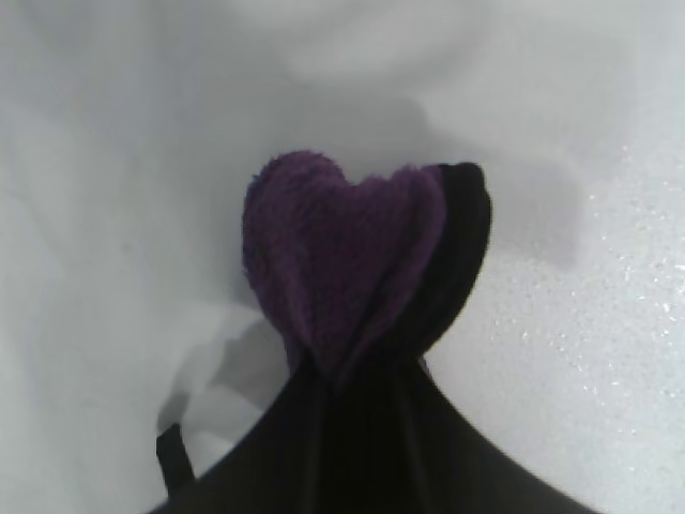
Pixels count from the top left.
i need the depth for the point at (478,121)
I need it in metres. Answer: 0.137
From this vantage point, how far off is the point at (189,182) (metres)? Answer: 0.153
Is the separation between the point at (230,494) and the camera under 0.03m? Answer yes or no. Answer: No
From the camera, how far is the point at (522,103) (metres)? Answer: 0.134
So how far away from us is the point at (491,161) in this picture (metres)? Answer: 0.139
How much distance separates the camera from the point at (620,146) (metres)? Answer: 0.133
